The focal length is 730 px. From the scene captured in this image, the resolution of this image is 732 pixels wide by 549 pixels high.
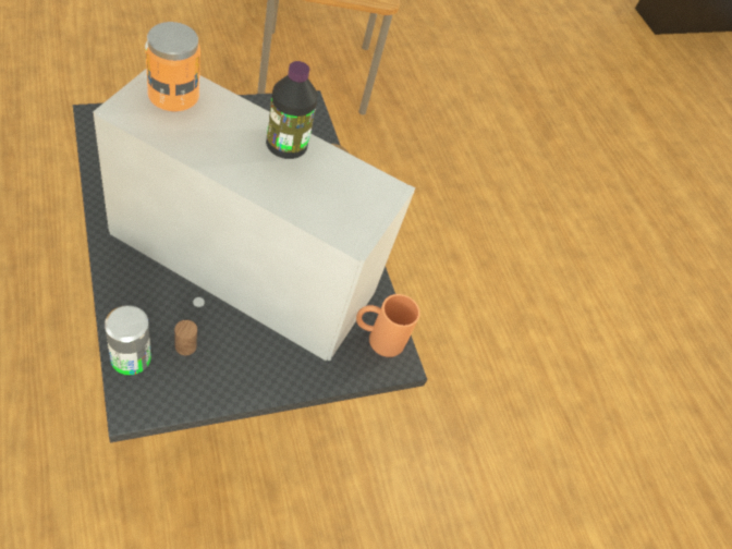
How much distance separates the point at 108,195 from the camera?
125.6 centimetres

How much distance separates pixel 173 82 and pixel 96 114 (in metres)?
0.136

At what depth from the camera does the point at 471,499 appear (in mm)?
1932

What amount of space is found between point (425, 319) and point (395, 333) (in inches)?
38.64

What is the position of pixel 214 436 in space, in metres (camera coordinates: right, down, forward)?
(-0.397, 0.423, 1.880)

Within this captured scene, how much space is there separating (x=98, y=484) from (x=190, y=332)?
2.544 ft

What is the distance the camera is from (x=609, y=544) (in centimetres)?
194.4

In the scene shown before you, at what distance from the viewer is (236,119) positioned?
3.819 feet

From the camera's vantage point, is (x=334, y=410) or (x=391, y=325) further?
(x=334, y=410)

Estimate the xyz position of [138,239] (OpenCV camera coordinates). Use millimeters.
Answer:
(-417, -65, 1311)

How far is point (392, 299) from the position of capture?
1.279 m

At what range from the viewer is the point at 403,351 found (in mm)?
1338

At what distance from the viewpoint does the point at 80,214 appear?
86.17 inches

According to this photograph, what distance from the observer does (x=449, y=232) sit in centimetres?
245.3

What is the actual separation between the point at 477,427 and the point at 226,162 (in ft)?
4.077

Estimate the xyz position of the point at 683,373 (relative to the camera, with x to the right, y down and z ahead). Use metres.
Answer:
(0.983, 0.306, 2.317)

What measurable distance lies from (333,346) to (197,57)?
523 millimetres

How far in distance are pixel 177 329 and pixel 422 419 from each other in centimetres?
100.7

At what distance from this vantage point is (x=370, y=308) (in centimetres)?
126.6
